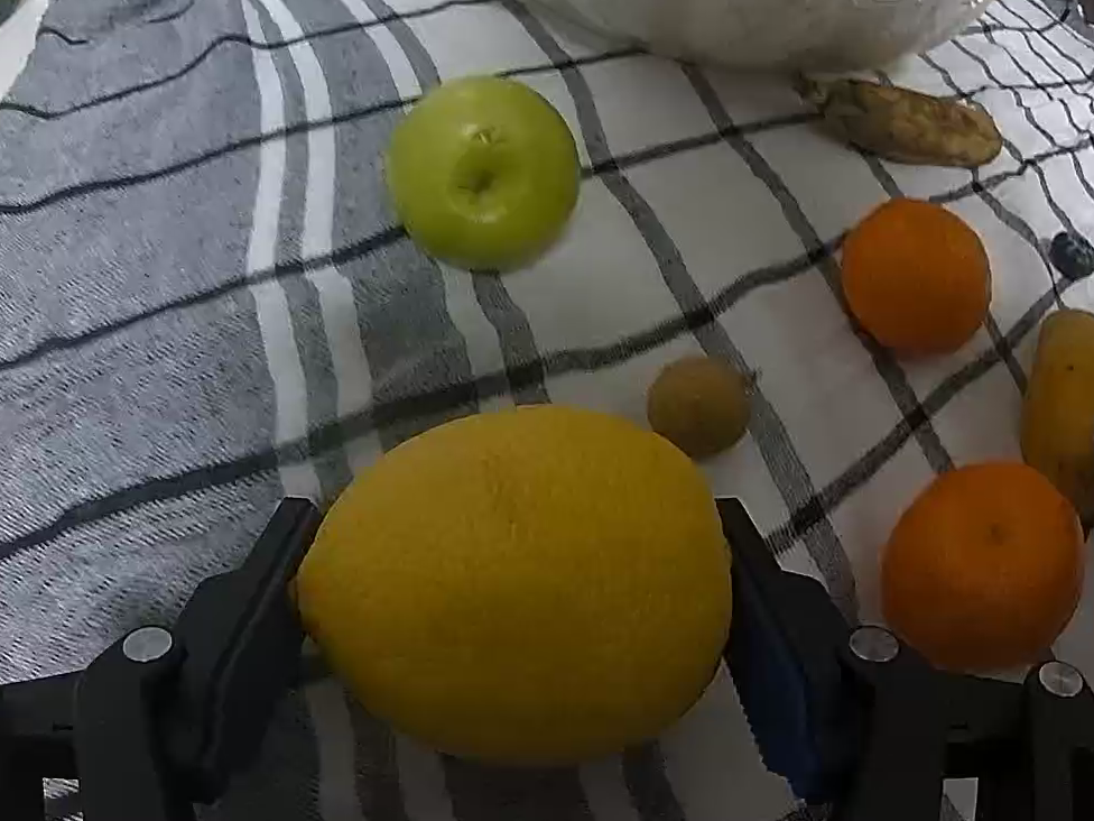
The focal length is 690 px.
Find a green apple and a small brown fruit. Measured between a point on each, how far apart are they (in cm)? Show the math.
Green apple: at (484, 171), depth ≈ 15.6 cm
Small brown fruit: at (700, 406), depth ≈ 14.4 cm
Offset in the image plane ≈ 7.0 cm
Depth offset = 15.6 - 14.4 = 1.2 cm
Distance = sqrt(offset in the image plane^2 + depth offset^2) = sqrt(7.0^2 + 1.2^2) = 7.1 cm
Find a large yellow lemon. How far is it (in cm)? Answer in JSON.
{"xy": [518, 586], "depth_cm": 7.6}
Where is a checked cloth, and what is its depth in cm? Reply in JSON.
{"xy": [159, 288], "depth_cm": 17.2}
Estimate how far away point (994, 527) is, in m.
0.108
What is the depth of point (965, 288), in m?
0.153
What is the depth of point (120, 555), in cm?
12.5
